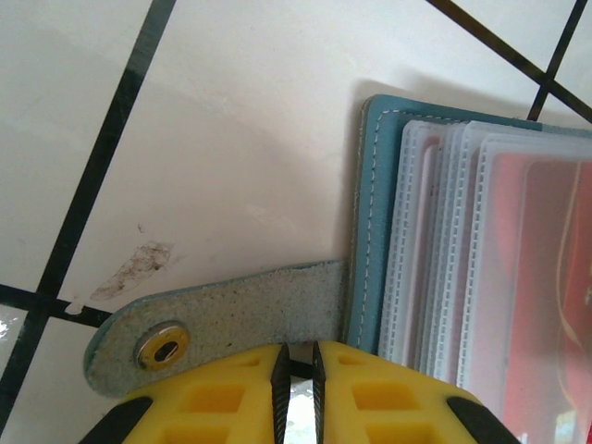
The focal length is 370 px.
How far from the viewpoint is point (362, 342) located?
0.089 metres

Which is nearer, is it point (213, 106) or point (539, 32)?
point (213, 106)

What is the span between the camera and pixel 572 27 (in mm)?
106

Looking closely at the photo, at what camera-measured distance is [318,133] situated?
87 mm

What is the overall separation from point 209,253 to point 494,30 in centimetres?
9.5

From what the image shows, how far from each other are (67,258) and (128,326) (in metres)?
0.019

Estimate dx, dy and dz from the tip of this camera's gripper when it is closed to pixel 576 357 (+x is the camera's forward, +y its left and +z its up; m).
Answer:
(0.004, -0.074, -0.002)

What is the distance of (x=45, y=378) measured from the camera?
7.6cm

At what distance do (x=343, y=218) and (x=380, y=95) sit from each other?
0.031 metres

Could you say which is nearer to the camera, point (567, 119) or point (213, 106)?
point (213, 106)

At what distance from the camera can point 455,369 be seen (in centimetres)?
8.5

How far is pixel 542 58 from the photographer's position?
0.341 ft

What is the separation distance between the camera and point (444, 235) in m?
0.081

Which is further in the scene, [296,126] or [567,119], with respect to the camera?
[567,119]

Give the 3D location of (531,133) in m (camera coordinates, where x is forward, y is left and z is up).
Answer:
(0.083, -0.054, 0.021)

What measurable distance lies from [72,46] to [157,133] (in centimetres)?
2.2

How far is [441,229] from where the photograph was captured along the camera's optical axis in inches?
3.21

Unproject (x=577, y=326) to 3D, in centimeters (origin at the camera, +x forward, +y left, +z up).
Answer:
(9.5, -7.5, -2.7)

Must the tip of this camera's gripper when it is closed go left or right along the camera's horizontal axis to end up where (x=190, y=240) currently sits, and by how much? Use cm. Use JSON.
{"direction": "left", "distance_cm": 2.4}

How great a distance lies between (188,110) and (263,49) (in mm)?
21

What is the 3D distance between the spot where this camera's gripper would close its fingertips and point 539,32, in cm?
11.2

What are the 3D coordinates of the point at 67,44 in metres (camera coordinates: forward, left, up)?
(0.069, 0.043, 0.034)

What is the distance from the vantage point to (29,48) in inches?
2.65

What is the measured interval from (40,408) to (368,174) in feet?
0.289
